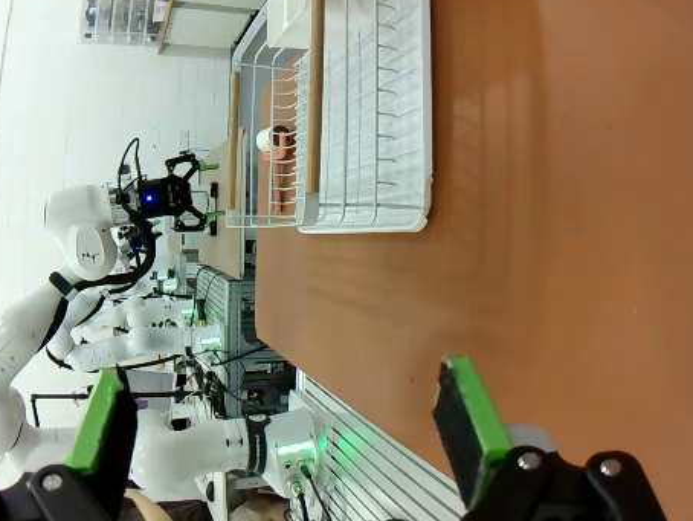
**From this vantage point, how far off is the table @ column 600, row 167?
[A] 83.4 centimetres
[B] 38.8 centimetres**
B

**Range to the spot at column 455, row 281?
[A] 99.4 centimetres
[B] 169.6 centimetres
[C] 58.2 centimetres**
C

**Could you work out the distance between the table @ column 600, row 167 and the spot at column 664, row 237?
[A] 8.1 centimetres
[B] 13.1 centimetres**
A

**what depth is the spot at column 664, row 237 at
[A] 33.2 centimetres
[B] 58.8 centimetres
[C] 103.9 centimetres
[D] 183.9 centimetres**
A

**What's the range from the camera to the spot at column 641, row 78?
[A] 34.2 centimetres
[B] 17.4 centimetres**
A

**Who is nearer to the camera, the spot at column 277, row 272 or the spot at column 637, row 343?
[A] the spot at column 637, row 343
[B] the spot at column 277, row 272**
A

